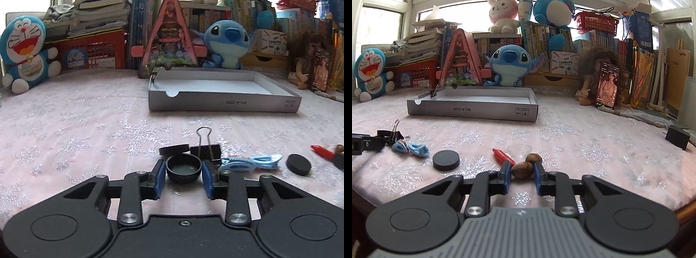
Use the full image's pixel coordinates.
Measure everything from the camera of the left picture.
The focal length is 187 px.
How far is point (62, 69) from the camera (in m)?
0.56
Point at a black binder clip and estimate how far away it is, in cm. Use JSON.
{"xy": [205, 149], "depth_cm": 19.4}
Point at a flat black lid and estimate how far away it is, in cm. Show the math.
Position in the image: (174, 150)
Edge pixels: (159, 154), (189, 149)
Span in pixels = sqrt((189 - 159)^2 + (154 - 149)^2) = 30 px
Physical span ≈ 3.2 cm
Distance = focal length * physical span / span in pixels = 187 * 3.2 / 30 = 19.9 cm
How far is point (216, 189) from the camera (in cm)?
10.0
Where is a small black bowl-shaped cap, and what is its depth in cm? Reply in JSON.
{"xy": [183, 168], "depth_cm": 17.0}
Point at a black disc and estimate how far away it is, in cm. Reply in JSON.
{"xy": [299, 164], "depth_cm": 18.4}
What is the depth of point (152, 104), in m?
0.30
